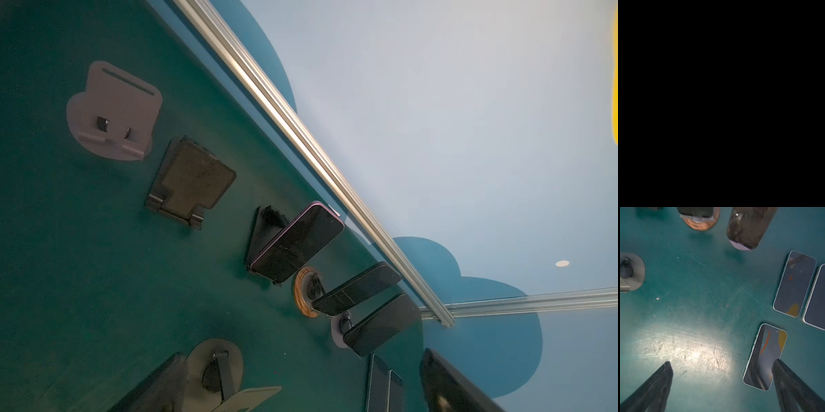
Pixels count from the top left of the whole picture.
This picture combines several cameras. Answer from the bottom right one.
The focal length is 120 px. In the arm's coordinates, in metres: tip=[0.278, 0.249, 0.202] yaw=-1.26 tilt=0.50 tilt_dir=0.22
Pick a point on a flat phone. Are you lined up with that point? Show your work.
Flat phone: pixel (765, 358)
Spot straight below the gripper: (715, 325)
Gap right in the picture ≈ 0.127 m
Gap up in the picture ≈ -0.078 m
Picture right, in the arm's axes = (cos(yaw), sin(yaw)) = (cos(-1.26), sin(-1.26)) = (0.306, -0.952)
Picture up, in the arm's axes = (-sin(yaw), cos(yaw)) = (0.952, 0.306)
Move = gap right · picture right + gap up · picture up = 0.127 · (0.306, -0.952) + (-0.078) · (0.952, 0.306) = (-0.035, -0.145) m
Target = tip + move = (0.278, 0.249) + (-0.035, -0.145) = (0.243, 0.104) m
Length of the move = √((-0.035)² + (-0.145)²) = 0.149 m
Lined up (within 0.02 m)? 0.149 ≥ 0.02, so no
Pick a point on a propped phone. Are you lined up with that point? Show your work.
Propped phone: pixel (749, 226)
Spot straight below the gripper: (715, 325)
Gap right in the picture ≈ 0.063 m
Gap up in the picture ≈ 0.187 m
Picture right, in the arm's axes = (cos(yaw), sin(yaw)) = (cos(-1.26), sin(-1.26)) = (0.306, -0.952)
Picture up, in the arm's axes = (-sin(yaw), cos(yaw)) = (0.952, 0.306)
Move = gap right · picture right + gap up · picture up = 0.063 · (0.306, -0.952) + 0.187 · (0.952, 0.306) = (0.197, -0.003) m
Target = tip + move = (0.278, 0.249) + (0.197, -0.003) = (0.475, 0.246) m
Length of the move = √(0.197² + (-0.003)²) = 0.197 m
Lined up (within 0.02 m)? 0.197 ≥ 0.02, so no
